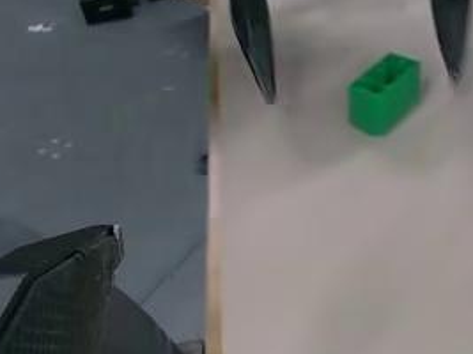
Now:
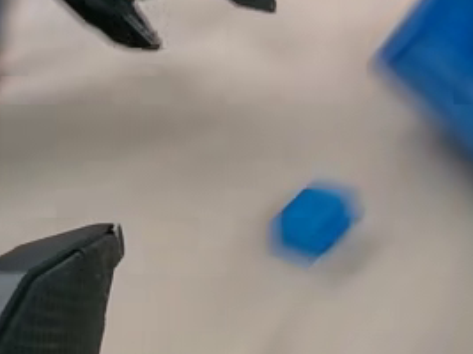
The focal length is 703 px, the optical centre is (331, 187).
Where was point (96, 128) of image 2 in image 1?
[316, 3]
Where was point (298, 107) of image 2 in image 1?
out of view
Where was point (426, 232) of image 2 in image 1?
out of view
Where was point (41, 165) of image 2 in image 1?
hidden
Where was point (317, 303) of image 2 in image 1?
out of view
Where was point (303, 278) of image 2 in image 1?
out of view
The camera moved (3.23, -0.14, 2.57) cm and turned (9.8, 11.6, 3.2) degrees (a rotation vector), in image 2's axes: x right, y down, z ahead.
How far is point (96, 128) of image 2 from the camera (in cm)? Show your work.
Same point in image 1: (316, 3)
Lens distortion: small
Without the rotation = (316, 3) rotated by (-9.8, -11.6, -3.2) degrees = (166, 129)
Shift in x = 166 - 96 = 70 px
Pixels from centre = 166 - 331 = -165 px
Depth = (focal length * move right - pixels from centre * move ahead) / shift = (703 * 3.23 - (-165) * 2.57) / 70 = (2270.69 - (-424.05)) / 70 = 2694.74 / 70 = 38.5 cm
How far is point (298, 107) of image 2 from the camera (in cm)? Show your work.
Same point in image 1: out of view, so can't triangulate
Depth by eye ≈ 39.8 cm
